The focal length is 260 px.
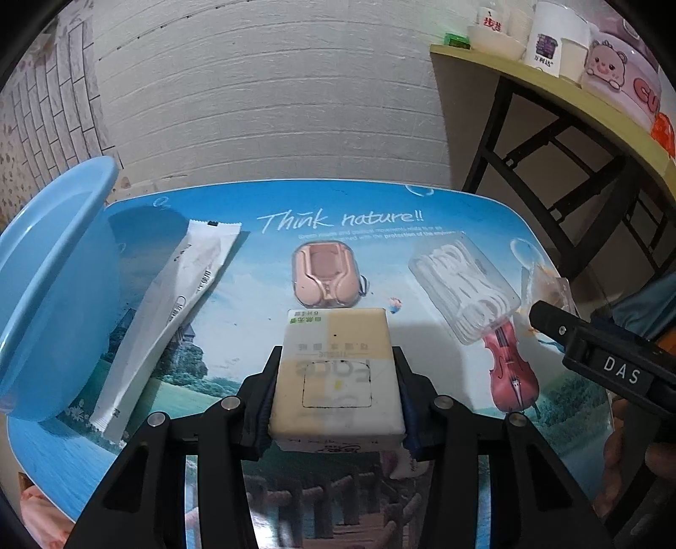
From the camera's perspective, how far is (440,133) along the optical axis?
601 millimetres

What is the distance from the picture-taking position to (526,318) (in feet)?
0.565

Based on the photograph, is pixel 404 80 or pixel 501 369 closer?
pixel 501 369

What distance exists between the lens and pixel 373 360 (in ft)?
0.321

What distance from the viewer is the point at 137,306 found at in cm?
15.9

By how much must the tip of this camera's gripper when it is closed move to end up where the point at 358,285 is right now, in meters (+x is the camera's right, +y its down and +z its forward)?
(0.013, -0.035, 0.029)

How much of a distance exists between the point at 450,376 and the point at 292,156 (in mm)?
687

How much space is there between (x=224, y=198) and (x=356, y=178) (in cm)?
55.8

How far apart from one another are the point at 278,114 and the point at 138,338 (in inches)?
24.83

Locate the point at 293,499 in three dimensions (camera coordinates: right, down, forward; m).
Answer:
(-0.022, 0.107, 0.096)

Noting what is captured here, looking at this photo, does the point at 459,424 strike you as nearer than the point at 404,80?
Yes

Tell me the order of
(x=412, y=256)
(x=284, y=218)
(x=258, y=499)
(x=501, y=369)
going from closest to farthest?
(x=258, y=499), (x=501, y=369), (x=412, y=256), (x=284, y=218)

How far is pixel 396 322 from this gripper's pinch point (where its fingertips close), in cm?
5.4

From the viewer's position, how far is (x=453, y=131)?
0.590m

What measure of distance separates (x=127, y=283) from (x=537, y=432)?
0.277 meters

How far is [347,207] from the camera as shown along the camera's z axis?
24.2 cm

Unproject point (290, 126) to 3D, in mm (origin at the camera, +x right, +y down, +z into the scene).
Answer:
(-123, -415, 579)

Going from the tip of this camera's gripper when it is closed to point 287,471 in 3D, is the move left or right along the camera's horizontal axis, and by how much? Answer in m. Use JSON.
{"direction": "left", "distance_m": 0.025}

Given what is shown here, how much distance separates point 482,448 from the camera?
0.202ft

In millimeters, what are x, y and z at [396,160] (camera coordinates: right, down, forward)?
(170, -363, 679)

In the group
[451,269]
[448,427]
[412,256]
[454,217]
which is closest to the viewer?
[448,427]

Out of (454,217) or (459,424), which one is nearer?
(459,424)

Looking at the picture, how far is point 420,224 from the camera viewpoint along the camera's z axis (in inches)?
9.20

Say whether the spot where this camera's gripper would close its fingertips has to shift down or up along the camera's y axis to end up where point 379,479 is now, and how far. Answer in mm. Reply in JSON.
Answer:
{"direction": "down", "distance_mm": 65}

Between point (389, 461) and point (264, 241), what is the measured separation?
18.2 cm

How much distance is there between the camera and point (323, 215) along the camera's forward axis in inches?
9.13

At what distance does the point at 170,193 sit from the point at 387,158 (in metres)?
0.598
